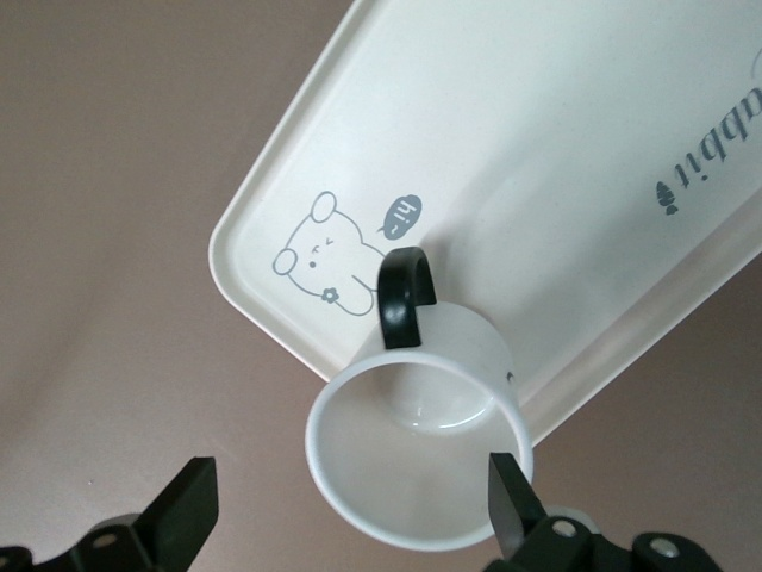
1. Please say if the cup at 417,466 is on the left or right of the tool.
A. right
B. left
A
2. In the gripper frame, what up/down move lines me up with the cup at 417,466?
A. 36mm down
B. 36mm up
A
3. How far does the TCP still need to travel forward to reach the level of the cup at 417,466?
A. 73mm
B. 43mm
A
